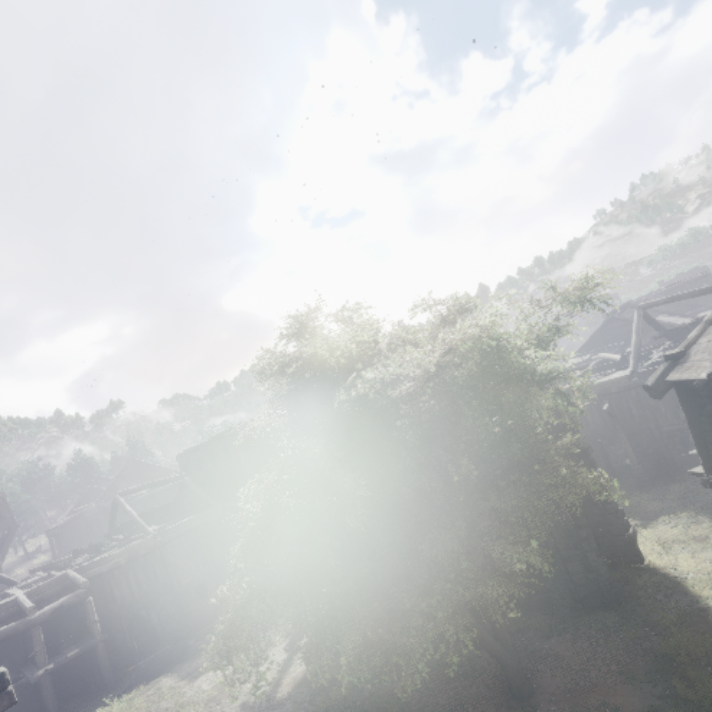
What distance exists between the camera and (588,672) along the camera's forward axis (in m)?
12.4

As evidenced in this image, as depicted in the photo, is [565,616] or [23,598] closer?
[565,616]

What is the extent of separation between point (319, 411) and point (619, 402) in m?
22.8

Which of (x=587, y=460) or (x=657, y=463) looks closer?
(x=587, y=460)

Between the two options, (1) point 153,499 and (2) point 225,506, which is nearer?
(2) point 225,506

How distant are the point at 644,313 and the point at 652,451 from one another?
28.8ft

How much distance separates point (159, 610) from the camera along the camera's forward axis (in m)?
24.2

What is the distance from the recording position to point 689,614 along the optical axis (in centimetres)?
1379

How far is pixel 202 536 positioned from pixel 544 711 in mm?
21477

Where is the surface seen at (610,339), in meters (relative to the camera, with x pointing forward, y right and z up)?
(42.80, 21.96, 1.22)

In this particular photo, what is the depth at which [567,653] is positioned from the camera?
13.5 metres

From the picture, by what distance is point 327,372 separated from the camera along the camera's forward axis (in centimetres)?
969

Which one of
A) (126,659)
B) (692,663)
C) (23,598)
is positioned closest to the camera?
(692,663)

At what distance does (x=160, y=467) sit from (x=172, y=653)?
1073 inches

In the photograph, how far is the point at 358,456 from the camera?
829cm

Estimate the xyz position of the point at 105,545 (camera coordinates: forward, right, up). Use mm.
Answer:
(26795, -15605, -11847)

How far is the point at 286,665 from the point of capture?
17140 mm

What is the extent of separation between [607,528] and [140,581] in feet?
75.9

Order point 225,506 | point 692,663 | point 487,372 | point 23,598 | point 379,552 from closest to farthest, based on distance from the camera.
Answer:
point 487,372
point 379,552
point 692,663
point 23,598
point 225,506

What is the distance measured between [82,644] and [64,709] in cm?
257

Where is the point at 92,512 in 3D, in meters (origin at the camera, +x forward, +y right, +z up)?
(40.35, -24.70, -14.74)

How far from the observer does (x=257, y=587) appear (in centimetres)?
998

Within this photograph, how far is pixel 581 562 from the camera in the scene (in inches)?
615
